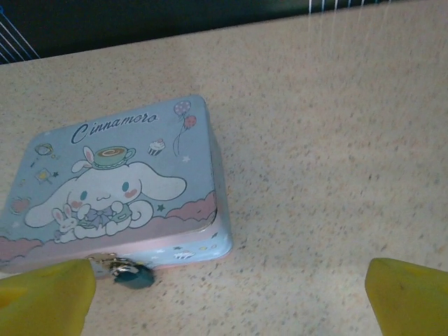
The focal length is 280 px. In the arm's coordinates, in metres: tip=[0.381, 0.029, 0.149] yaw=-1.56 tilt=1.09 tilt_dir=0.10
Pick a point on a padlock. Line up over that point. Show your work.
Padlock: at (132, 275)
Spot straight below the gripper: (260, 322)
Error right in the image ≈ -0.096 m
Error up in the image ≈ 0.033 m
Image right, in the arm's axes = (cos(yaw), sin(yaw)) = (cos(-1.56), sin(-1.56)) = (0.011, -1.000)
Image up, in the arm's axes = (-sin(yaw), cos(yaw)) = (1.000, 0.011)
Move = error right × image right + error up × image up = -0.096 × (0.011, -1.000) + 0.033 × (1.000, 0.011) = (0.032, 0.096) m
Target = tip + move = (0.381, 0.029) + (0.032, 0.096) = (0.413, 0.125) m
Length of the move = √(0.032² + 0.096²) = 0.101 m
Lined up already (within 0.02 m)? 0.101 ≥ 0.02, so no
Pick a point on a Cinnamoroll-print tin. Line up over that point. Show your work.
Cinnamoroll-print tin: at (119, 188)
Spot straight below the gripper: (260, 322)
Error right in the image ≈ -0.092 m
Error up in the image ≈ 0.082 m
Image right, in the arm's axes = (cos(yaw), sin(yaw)) = (cos(-1.56), sin(-1.56)) = (0.011, -1.000)
Image up, in the arm's axes = (-sin(yaw), cos(yaw)) = (1.000, 0.011)
Move = error right × image right + error up × image up = -0.092 × (0.011, -1.000) + 0.082 × (1.000, 0.011) = (0.081, 0.093) m
Target = tip + move = (0.381, 0.029) + (0.081, 0.093) = (0.462, 0.122) m
Length of the move = √(0.081² + 0.093²) = 0.123 m
Lined up already (within 0.02 m)? 0.123 ≥ 0.02, so no
